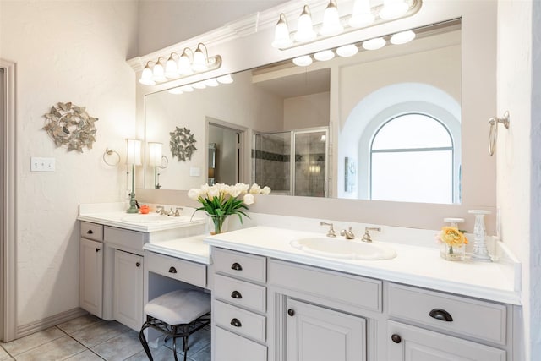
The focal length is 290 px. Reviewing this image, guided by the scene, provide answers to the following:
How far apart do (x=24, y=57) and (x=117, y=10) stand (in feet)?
3.12

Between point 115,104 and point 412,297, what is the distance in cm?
275

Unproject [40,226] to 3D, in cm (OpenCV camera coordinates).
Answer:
(-174, 35, 223)

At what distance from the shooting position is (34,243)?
7.22ft

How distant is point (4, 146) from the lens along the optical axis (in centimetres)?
205

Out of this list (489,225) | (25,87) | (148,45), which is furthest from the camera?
(148,45)

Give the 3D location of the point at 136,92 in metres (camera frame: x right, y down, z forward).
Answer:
(-1.29, -0.85, 2.83)

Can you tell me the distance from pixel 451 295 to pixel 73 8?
10.3 feet

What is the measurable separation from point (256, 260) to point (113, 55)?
239cm

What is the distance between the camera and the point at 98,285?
7.35 feet

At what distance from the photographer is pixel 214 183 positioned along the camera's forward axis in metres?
2.31

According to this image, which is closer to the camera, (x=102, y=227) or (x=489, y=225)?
(x=489, y=225)

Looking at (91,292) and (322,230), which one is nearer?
(322,230)

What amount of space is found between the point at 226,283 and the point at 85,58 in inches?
88.7

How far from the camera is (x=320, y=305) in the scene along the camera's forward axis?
1265 mm

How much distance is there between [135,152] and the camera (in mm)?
2695

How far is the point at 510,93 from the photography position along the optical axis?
0.98 metres

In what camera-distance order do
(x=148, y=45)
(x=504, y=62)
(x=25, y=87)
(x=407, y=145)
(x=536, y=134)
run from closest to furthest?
1. (x=536, y=134)
2. (x=504, y=62)
3. (x=407, y=145)
4. (x=25, y=87)
5. (x=148, y=45)

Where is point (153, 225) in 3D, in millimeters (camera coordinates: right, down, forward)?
(-782, 299, 1962)

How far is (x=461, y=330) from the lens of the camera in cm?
96

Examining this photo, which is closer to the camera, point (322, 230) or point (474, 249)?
point (474, 249)

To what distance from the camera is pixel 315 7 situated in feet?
5.90

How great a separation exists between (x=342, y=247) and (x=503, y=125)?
2.87 ft
